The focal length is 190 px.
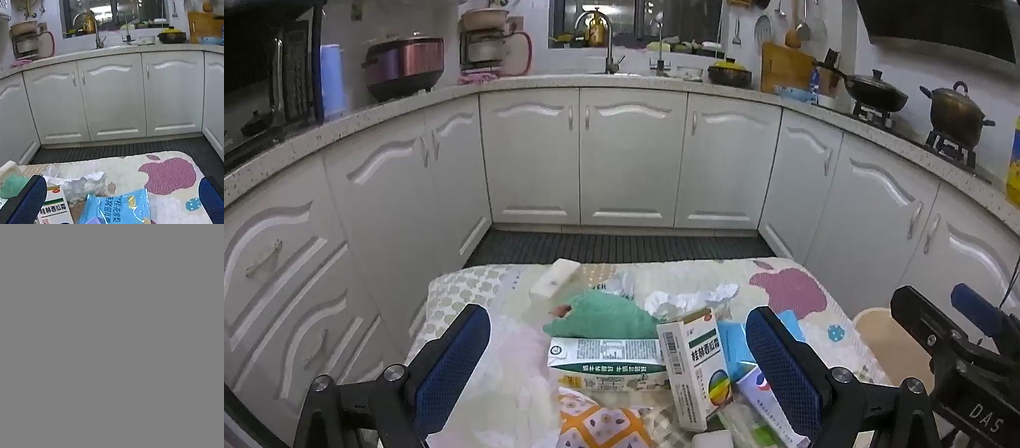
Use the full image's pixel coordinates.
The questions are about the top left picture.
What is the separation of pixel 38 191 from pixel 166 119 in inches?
55.62

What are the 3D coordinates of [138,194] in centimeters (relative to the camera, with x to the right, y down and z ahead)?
(4.4, 14.0, 29.5)

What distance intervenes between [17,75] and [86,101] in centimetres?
57.8

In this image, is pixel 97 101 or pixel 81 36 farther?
pixel 81 36

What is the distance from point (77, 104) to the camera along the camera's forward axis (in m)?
1.420

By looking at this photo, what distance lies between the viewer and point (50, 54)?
1.820 m

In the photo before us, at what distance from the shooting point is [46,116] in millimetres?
1474

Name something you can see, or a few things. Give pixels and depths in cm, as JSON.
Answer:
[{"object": "patterned worktop", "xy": [173, 170], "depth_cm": 39.1}]

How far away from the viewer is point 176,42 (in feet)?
4.966

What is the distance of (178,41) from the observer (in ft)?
4.955

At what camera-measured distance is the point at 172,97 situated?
1353mm

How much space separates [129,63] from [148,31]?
615 mm

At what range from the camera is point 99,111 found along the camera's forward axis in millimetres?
1430

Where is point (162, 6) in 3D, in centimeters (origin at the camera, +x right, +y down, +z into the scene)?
(52.3, -112.6, 170.9)

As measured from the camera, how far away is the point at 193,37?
1353 mm

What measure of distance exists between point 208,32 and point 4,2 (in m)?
1.758

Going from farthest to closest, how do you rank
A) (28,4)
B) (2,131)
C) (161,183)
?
(28,4) → (2,131) → (161,183)

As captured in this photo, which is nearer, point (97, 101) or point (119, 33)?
point (97, 101)
